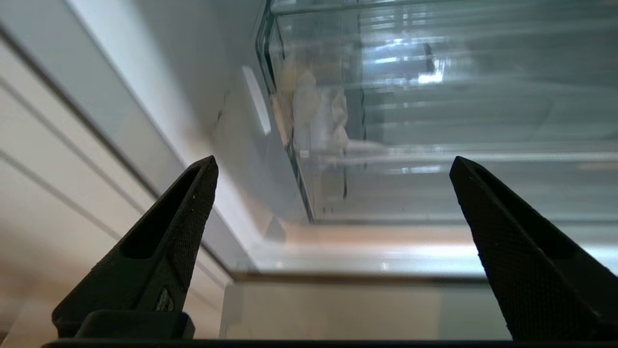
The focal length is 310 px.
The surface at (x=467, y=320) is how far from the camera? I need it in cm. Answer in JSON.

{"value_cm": 23.3}

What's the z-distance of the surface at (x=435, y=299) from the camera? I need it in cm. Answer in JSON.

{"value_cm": 24.2}

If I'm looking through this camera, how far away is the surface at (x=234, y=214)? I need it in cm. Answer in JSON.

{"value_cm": 21.6}

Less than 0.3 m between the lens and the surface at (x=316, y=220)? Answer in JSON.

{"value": true}

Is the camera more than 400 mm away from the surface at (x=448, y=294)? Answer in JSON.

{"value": false}

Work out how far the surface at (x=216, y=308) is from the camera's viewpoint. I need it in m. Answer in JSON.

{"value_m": 0.262}

